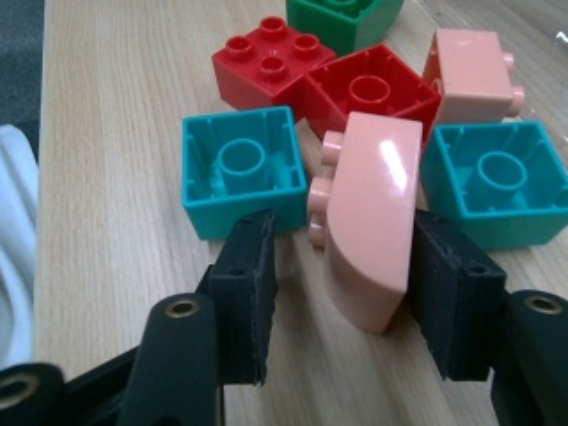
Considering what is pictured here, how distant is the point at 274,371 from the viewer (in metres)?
0.098

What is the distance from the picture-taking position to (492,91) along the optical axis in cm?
10.3

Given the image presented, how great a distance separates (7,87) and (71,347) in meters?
1.349

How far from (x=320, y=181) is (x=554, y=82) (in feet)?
0.417

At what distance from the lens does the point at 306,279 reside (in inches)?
4.35

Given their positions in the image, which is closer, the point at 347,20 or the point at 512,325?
the point at 512,325

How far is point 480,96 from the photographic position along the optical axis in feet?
0.337

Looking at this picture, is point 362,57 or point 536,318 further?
point 362,57

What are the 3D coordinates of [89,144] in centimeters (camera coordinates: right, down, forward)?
(-7.0, -2.5, 14.3)

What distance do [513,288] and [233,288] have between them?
0.084 meters

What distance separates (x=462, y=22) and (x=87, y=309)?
189mm

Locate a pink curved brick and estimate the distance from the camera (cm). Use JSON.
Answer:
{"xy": [371, 203], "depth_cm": 8.6}

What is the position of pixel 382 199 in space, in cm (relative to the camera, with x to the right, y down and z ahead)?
(2.2, -0.3, 8.6)

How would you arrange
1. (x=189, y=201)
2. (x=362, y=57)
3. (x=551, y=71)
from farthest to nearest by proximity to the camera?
1. (x=551, y=71)
2. (x=362, y=57)
3. (x=189, y=201)

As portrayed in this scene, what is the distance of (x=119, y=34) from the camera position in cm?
17.8

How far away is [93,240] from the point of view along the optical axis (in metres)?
0.122

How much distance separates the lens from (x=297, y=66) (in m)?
0.130

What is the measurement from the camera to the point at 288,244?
117 mm
